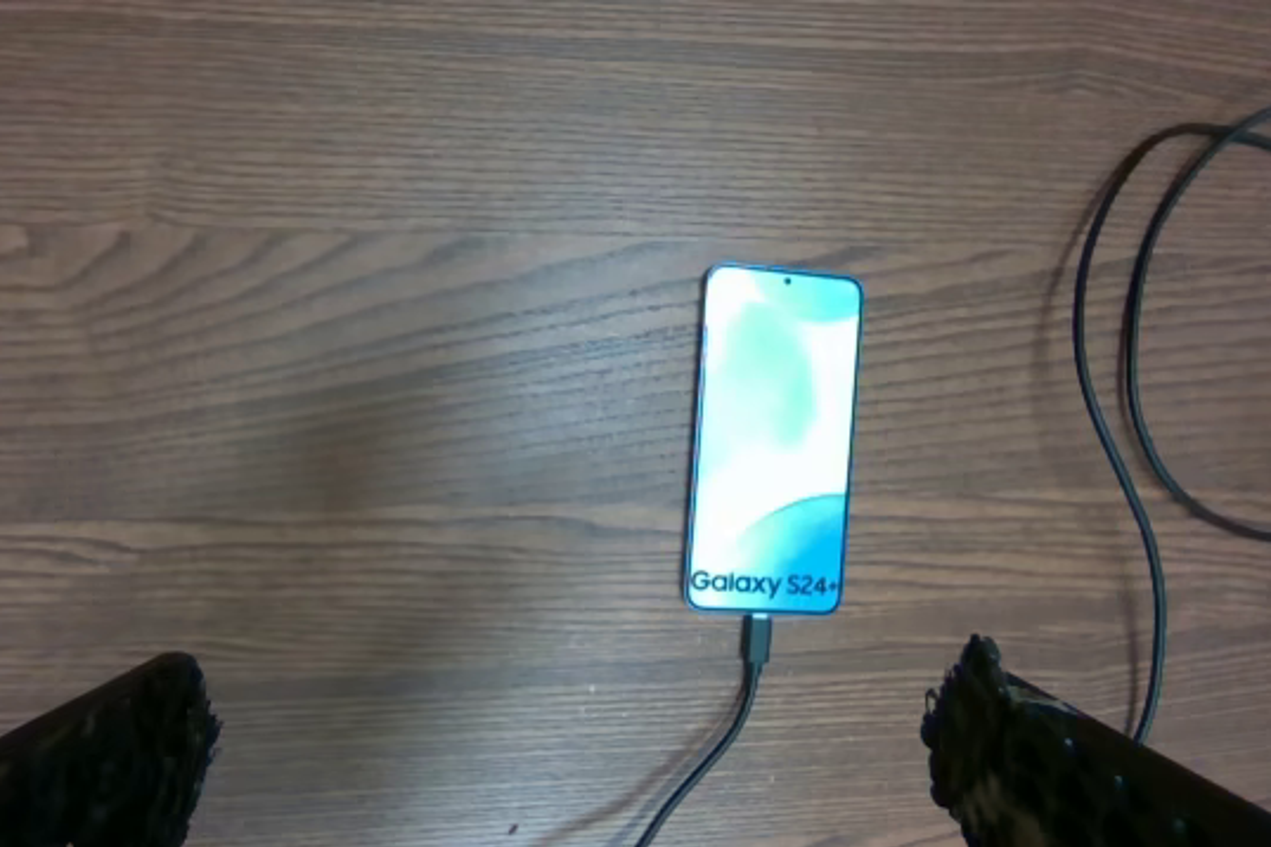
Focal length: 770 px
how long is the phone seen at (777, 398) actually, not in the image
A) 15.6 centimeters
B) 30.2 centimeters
A) 15.6 centimeters
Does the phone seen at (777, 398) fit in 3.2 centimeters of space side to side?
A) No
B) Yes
A) No
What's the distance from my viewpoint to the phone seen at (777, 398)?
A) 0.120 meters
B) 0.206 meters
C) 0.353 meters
C) 0.353 meters
